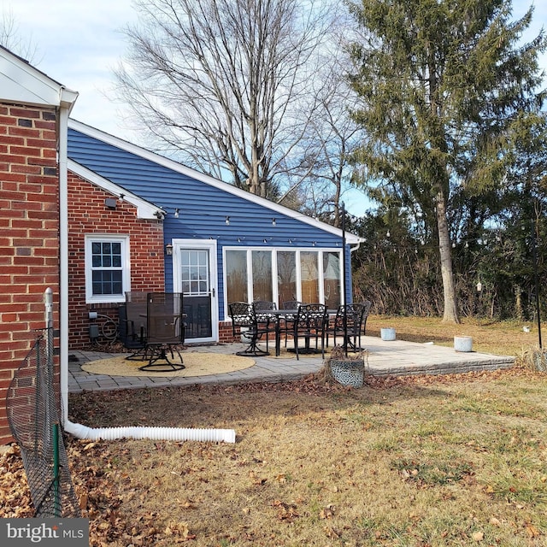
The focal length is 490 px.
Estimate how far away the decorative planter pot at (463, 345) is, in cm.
865.6
